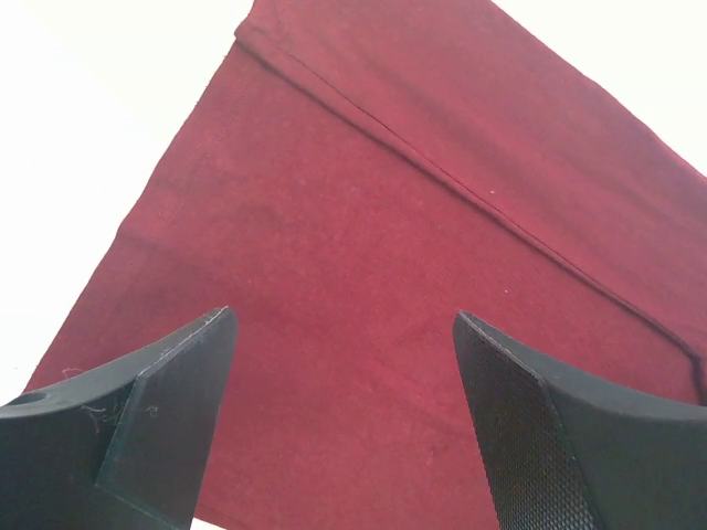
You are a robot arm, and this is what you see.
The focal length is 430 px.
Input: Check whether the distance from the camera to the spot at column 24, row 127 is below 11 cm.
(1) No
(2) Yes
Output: 1
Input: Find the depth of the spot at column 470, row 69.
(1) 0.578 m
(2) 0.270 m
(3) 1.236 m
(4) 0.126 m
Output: 2
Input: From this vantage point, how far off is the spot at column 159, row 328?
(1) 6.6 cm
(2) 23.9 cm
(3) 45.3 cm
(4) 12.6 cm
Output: 2
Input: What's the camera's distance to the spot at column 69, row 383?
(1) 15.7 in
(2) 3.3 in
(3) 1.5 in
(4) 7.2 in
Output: 2
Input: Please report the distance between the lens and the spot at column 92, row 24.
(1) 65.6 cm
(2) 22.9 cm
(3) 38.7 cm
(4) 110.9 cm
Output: 2
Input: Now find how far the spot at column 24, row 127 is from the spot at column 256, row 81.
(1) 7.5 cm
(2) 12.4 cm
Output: 2
